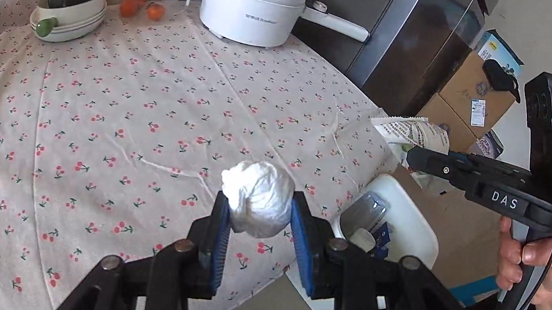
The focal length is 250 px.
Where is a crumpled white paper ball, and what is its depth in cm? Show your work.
Pixel: (259, 202)
Edges: (228, 200), (292, 199)
Size in pixels = sqrt((292 - 228)^2 + (200 - 199)^2) = 64 px
Real size ≈ 3.1 cm
Depth = focal length * real size / size in pixels = 250 * 3.1 / 64 = 12.1 cm
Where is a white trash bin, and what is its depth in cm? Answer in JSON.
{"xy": [410, 218], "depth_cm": 43.2}
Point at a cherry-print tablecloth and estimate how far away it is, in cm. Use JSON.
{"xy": [119, 110], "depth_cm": 28.2}
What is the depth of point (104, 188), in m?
0.211
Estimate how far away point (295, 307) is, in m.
0.462
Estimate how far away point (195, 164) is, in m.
0.273
